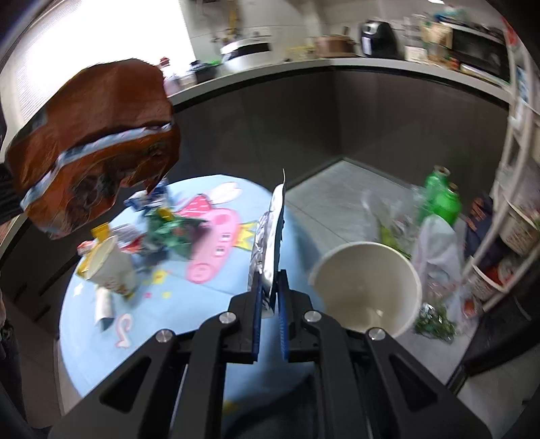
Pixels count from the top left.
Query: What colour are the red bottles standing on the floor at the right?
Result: They are green, not red.
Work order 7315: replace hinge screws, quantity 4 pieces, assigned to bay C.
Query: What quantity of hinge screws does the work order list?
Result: The work order lists 4 pieces.
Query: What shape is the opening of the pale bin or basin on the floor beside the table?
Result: Round, like an oval from this angle
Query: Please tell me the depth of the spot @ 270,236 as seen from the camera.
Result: 4.6 inches
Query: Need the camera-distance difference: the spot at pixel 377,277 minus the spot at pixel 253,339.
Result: 13.5 inches
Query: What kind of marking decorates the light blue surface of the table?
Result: It has colourful round and flower-like shapes in pink, yellow and white.
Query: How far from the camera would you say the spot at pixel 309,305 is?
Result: 3.5 inches
